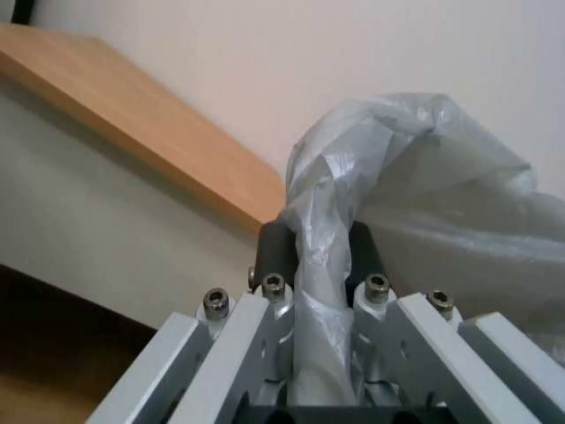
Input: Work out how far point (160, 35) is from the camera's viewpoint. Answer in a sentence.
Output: Point (160, 35) appears at a camera distance of 54.1 cm.
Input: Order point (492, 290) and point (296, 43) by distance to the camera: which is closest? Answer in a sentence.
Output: The nearer to the camera, of point (492, 290) and point (296, 43), is point (492, 290).
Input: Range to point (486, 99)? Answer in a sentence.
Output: Point (486, 99) is at a depth of 74.8 cm.
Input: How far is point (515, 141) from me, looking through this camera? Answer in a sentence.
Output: The distance from the camera to point (515, 141) is 80.4 cm.
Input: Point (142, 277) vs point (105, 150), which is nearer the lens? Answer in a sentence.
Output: Measured from the camera, the closer of point (142, 277) and point (105, 150) is point (105, 150).
